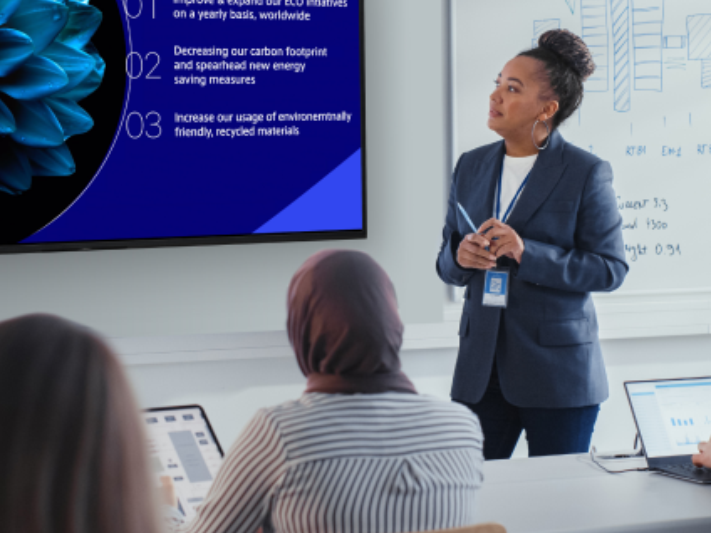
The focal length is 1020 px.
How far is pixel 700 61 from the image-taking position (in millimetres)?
3953

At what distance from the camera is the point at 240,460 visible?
1.58 meters

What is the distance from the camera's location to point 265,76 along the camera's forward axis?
10.4 ft

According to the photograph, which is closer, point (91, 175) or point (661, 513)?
point (661, 513)

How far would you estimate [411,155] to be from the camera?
11.2 ft

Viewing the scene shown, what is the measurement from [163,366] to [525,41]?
1.75 metres

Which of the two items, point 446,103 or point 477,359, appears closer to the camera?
point 477,359

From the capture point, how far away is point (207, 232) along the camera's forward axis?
3.14m

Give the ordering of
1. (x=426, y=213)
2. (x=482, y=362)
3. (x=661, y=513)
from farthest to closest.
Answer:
1. (x=426, y=213)
2. (x=482, y=362)
3. (x=661, y=513)

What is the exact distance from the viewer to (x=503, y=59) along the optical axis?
3699mm

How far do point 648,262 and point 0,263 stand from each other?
93.5 inches

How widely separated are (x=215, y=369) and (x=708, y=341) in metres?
1.96

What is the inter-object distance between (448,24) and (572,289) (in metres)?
1.22

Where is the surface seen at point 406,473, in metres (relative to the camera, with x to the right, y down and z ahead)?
(0.08, 0.32, 1.57)

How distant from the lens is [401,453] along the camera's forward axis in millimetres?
1583

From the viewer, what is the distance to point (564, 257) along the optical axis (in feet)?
9.43

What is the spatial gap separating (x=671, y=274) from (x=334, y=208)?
1488 millimetres

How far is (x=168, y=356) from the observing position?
129 inches

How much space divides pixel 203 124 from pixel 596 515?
1714 millimetres

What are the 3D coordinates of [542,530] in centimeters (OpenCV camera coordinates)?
(34, 49, 190)

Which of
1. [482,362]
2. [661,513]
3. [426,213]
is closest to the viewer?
[661,513]

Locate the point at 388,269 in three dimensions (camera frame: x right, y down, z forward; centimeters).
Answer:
(11, 1, 339)
